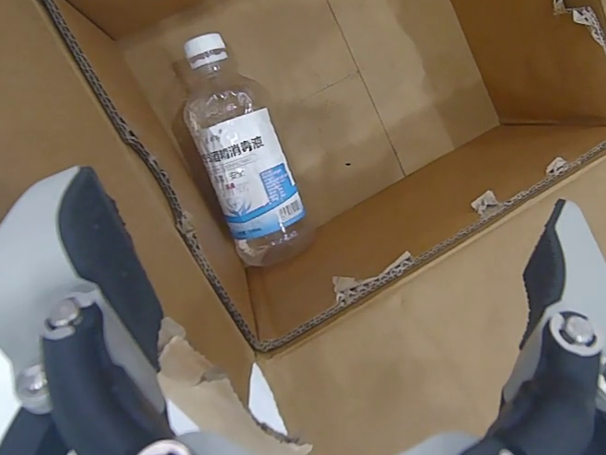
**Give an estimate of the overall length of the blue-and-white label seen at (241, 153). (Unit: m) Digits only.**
0.09

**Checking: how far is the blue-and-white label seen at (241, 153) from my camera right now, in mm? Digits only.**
326

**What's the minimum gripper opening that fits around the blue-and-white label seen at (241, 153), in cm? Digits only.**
6

